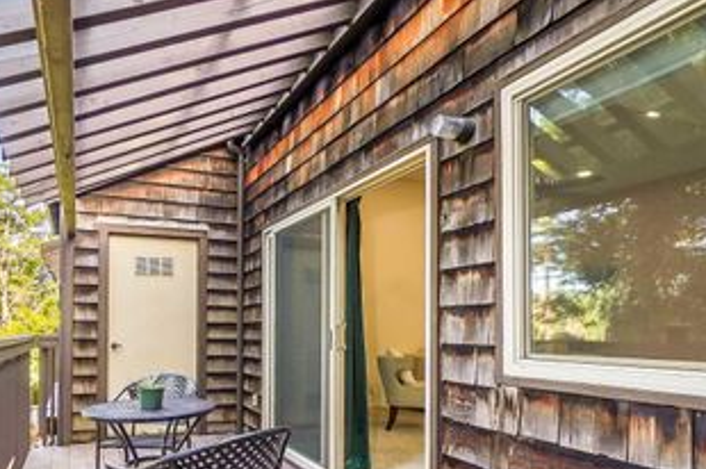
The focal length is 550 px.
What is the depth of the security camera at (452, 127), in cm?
243.2
